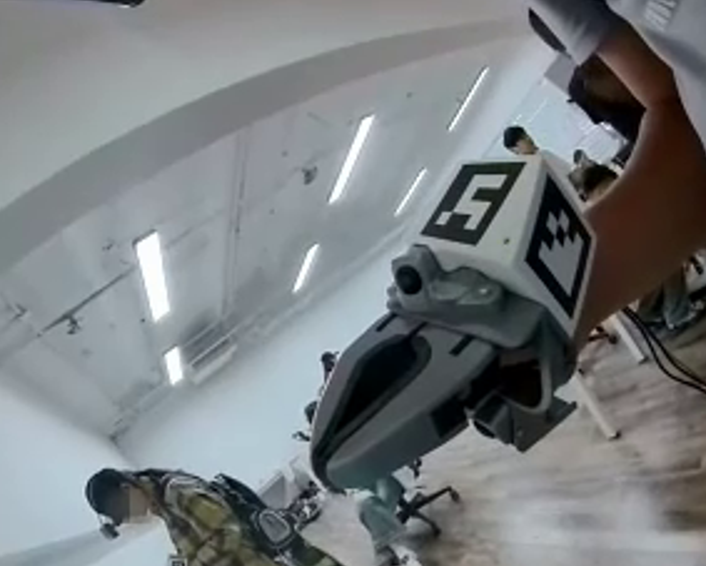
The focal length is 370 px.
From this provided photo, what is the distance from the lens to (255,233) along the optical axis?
404.5 centimetres

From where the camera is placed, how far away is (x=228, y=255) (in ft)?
12.792

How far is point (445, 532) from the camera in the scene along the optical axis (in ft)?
7.109

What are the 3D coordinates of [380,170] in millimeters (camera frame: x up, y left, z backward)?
(1464, -383, -5330)

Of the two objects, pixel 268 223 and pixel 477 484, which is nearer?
pixel 477 484

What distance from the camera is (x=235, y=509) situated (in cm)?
119.6

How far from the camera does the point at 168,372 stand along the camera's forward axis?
4.245m

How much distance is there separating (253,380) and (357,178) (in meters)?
2.944

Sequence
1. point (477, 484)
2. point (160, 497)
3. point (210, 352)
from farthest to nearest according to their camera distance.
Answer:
point (210, 352) → point (477, 484) → point (160, 497)

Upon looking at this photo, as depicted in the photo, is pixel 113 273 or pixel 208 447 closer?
pixel 113 273

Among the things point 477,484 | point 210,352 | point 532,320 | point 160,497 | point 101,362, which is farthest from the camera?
point 210,352

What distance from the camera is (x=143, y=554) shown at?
6.686 feet

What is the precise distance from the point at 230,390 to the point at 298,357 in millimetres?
1081

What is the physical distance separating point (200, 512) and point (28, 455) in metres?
1.293

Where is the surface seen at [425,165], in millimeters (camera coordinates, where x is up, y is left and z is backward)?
(1843, -1158, -6448)

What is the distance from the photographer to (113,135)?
3.281ft

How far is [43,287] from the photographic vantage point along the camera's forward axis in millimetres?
2094

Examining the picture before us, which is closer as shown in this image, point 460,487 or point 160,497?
point 160,497

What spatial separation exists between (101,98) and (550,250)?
4.494 feet

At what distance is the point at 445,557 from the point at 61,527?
2154mm

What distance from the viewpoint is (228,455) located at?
14.038ft

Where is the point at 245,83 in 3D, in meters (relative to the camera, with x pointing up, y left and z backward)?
(0.720, 0.328, -1.325)

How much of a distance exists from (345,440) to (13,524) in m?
1.499
